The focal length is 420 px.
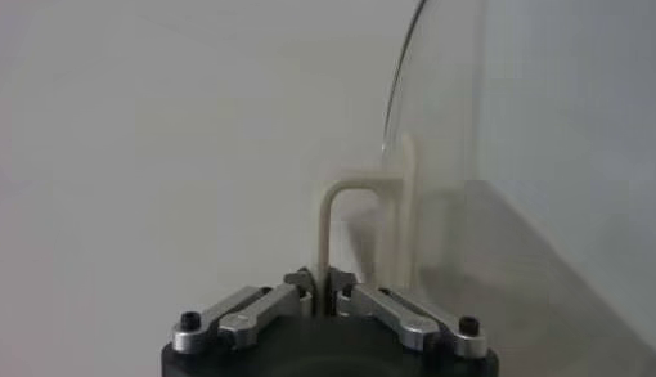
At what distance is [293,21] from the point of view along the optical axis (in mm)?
510

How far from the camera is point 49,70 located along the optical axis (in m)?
0.513

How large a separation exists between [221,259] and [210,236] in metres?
0.043

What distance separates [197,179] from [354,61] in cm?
27.7

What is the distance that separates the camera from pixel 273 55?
0.528 metres

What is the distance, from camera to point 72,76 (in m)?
0.518

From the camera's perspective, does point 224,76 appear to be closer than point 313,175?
Yes

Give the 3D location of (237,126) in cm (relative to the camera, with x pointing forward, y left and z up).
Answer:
(57.1, 12.5, 8.5)

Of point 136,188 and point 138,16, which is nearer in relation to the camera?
point 138,16

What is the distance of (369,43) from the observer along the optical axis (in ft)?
1.738

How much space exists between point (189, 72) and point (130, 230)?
10.50 inches

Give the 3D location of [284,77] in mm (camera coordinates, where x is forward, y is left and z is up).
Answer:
(543, 57, 144)

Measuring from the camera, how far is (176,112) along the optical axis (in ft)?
1.820

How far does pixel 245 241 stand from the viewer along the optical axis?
65.5 centimetres

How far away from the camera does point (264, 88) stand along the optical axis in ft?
1.798

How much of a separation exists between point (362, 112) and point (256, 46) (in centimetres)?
16.4

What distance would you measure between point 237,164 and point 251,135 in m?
0.049

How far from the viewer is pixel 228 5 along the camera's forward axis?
494 millimetres

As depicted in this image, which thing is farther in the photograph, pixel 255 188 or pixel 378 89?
pixel 255 188

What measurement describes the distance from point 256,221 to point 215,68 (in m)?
0.236

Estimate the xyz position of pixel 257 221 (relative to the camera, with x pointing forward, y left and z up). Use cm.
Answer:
(64.4, 10.8, -5.0)
